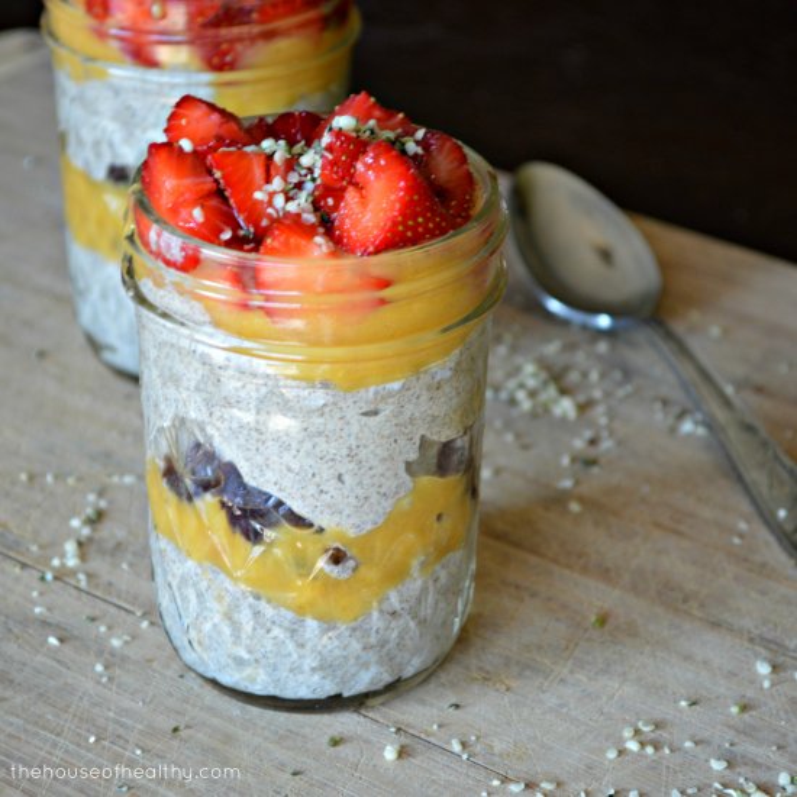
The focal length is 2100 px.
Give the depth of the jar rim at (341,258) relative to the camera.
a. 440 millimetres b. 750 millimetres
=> a
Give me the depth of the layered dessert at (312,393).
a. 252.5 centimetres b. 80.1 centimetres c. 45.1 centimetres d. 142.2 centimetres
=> c
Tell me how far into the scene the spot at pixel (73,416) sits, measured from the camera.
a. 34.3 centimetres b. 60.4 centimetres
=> b
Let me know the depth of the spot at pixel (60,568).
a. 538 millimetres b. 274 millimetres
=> a
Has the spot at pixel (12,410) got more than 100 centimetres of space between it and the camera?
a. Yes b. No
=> b
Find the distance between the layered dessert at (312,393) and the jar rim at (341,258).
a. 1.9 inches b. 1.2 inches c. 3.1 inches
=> b
